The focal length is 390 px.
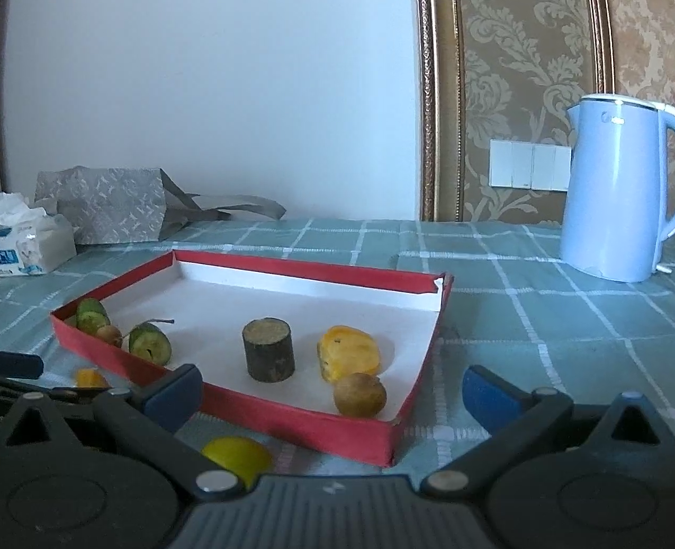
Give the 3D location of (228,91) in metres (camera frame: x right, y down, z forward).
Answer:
(-0.239, -0.402, 0.782)

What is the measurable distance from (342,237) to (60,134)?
89.4cm

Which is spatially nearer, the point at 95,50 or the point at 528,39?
the point at 528,39

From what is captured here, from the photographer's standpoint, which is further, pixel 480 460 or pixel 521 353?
pixel 521 353

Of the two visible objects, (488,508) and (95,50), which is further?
(95,50)

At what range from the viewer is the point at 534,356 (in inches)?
11.18

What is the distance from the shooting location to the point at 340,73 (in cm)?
74.4

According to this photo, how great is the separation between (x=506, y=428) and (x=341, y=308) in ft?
0.970

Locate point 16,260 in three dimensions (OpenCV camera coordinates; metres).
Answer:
(-0.500, -0.021, 0.465)

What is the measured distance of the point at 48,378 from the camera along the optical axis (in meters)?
0.258

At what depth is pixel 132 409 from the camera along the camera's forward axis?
0.250 feet

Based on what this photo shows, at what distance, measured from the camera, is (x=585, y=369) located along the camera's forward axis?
26.0cm

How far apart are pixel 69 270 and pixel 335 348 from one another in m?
0.466

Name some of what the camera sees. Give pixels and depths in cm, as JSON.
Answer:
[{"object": "checked-cloth desk", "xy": [556, 306], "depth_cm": 36.0}, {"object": "blue electric kettle", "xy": [614, 184], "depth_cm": 39.3}, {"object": "red tray", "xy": [290, 422], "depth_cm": 20.2}, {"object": "gold damask wallpaper", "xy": [529, 42], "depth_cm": 59.0}]

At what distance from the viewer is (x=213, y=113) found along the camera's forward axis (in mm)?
802

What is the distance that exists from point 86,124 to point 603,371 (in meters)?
1.158

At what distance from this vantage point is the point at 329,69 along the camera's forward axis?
0.743 m

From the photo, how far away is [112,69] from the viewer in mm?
781
